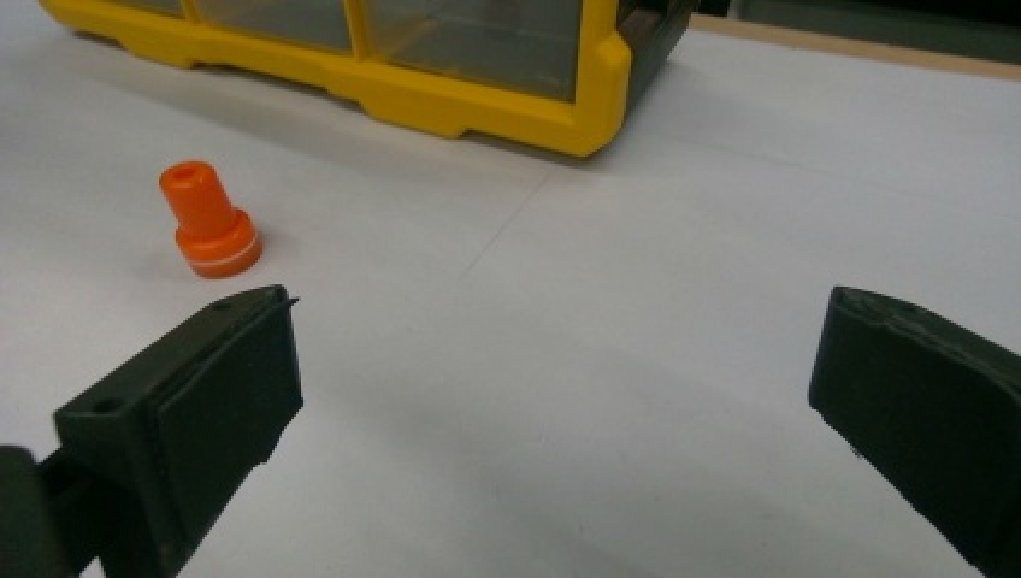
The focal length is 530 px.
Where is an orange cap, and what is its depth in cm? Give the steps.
Location: (217, 234)
Opposite edges: (180, 165), (234, 273)
Span in the image = √((234 − 180)² + (273 − 165)²) = 121 px
Real span ≈ 4.0 cm
Distance from the camera = focal length × real span / span in the image = 530 × 4.0 / 121 = 17.5 cm
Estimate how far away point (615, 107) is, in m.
0.216
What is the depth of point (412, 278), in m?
0.195
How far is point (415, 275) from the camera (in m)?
0.195
